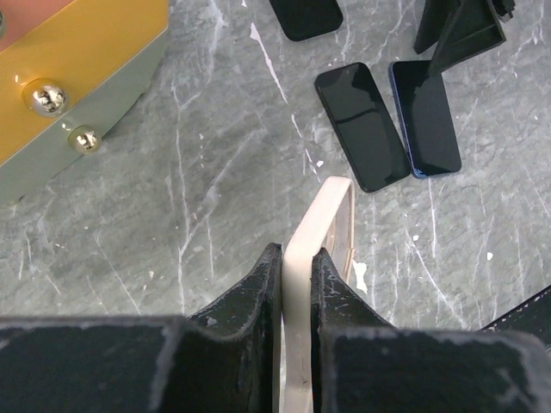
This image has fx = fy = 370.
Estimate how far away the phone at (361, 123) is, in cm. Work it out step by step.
True size ≈ 14.6 cm
Edges: (337, 69), (389, 184)
Apparent size = √((389 - 337)² + (184 - 69)²) = 126 px
Distance from the camera = focal length × true size / apparent size = 370 × 14.6 / 126 = 42.9 cm
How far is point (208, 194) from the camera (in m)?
0.37
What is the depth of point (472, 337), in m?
0.03
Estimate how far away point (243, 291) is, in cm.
9.6
